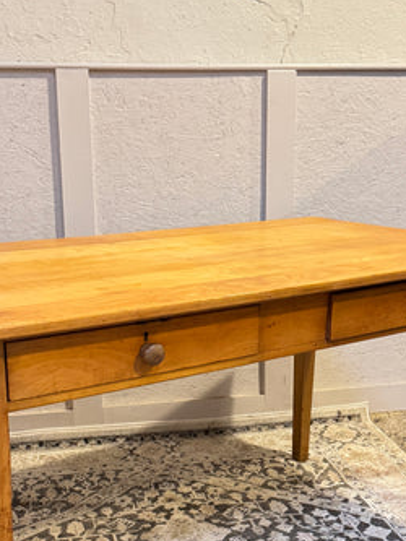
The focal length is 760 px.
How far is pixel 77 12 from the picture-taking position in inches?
100

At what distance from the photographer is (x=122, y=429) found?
274 cm

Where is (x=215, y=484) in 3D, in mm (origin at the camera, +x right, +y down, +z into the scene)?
(39, 677, 2347)

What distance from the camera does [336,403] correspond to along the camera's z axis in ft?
9.75

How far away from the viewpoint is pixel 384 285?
1.67 metres

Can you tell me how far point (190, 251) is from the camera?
184 centimetres

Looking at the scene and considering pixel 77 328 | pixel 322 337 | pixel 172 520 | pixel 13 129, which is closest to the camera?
pixel 77 328

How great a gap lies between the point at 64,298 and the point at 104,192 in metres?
1.36

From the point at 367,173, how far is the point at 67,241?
1336mm

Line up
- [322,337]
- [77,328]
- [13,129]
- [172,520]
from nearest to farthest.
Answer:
[77,328] → [322,337] → [172,520] → [13,129]

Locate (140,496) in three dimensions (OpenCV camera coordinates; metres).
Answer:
(-0.19, 0.69, 2.28)

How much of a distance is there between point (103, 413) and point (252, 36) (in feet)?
4.69

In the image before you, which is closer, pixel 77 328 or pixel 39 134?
pixel 77 328

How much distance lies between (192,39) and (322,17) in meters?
0.47

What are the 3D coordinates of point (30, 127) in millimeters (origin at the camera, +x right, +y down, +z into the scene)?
(-574, -469, 2562)

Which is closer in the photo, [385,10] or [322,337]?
[322,337]

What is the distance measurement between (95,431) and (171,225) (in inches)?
31.3

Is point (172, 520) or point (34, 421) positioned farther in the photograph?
point (34, 421)

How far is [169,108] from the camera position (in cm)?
266

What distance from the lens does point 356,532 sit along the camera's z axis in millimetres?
2052

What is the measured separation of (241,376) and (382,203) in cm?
84

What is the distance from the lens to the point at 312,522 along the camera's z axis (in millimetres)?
2103

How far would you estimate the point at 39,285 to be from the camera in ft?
4.72
